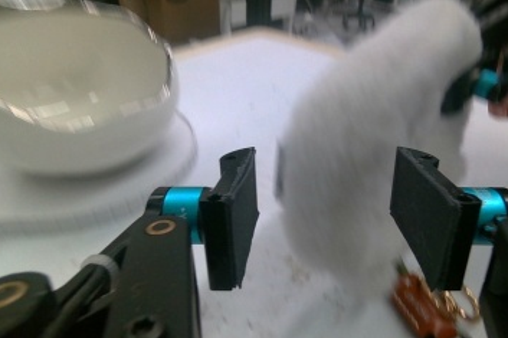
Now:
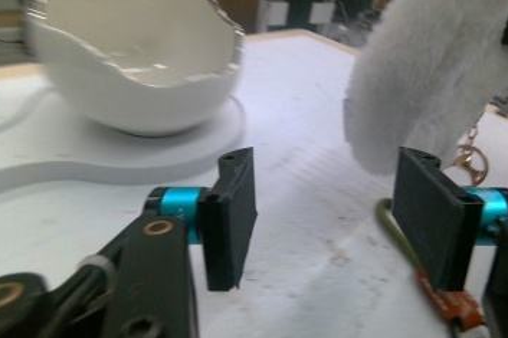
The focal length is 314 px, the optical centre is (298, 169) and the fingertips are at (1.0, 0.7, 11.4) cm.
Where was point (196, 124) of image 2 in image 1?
[142, 152]
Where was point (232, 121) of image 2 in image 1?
[182, 141]
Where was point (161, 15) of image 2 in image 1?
[86, 45]
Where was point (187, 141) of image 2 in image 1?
[135, 173]
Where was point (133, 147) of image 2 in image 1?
[75, 191]
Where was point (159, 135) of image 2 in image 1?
[102, 174]
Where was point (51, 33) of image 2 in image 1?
out of view
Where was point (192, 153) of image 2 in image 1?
[141, 184]
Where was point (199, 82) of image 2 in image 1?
[131, 116]
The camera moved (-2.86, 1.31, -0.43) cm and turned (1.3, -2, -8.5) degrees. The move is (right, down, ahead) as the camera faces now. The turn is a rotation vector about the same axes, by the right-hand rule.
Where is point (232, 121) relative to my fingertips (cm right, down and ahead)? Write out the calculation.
In image 1: (182, 141)
Lens distortion: small
Corrected for the turn = (182, 141) rotated by (-1.3, 2, 8.5) degrees = (199, 133)
Parallax in x = 199 - 232 = -33 px
Pixels from centre = 199 - 298 = -99 px
Depth = (focal length * move right - pixels from centre * move ahead) / parallax = (314 * (-2.86) - (-99) * (-0.43)) / (-33) = (-898.04 - 42.57) / (-33) = -940.61 / (-33) = 28.5 cm
Right of the camera = (x - centre x) * depth / focal length = (232 - 298) * 28.5 / 314 = -6.0 cm
Down from the camera = (y - centre y) * depth / focal length = (121 - 169) * 28.5 / 314 = -4.4 cm
From the fingertips = (right, down, depth) - fingertips = (-6.0, -4.4, 28.5) - (1.0, 0.7, 11.4) = (-7.0, -5.1, 17.1) cm
If I closed now, would that point be between the fingertips? no
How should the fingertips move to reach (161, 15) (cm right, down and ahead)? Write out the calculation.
In image 1: (86, 45)
Lens distortion: small
Corrected for the turn = (86, 45) rotated by (-1.3, 2, 8.5) degrees = (123, 28)
Parallax in x = 123 - 161 = -38 px
Pixels from centre = 123 - 298 = -175 px
Depth = (focal length * move right - pixels from centre * move ahead) / parallax = (314 * (-2.86) - (-175) * (-0.43)) / (-38) = (-898.04 - 75.25) / (-38) = -973.29 / (-38) = 25.6 cm
Right of the camera ≈ -11.2 cm
Down from the camera ≈ -12.8 cm
From the fingertips = (right, down, depth) - fingertips = (-11.2, -12.8, 25.6) - (1.0, 0.7, 11.4) = (-12.2, -13.5, 14.2) cm
If I closed now, would that point be between the fingertips? no
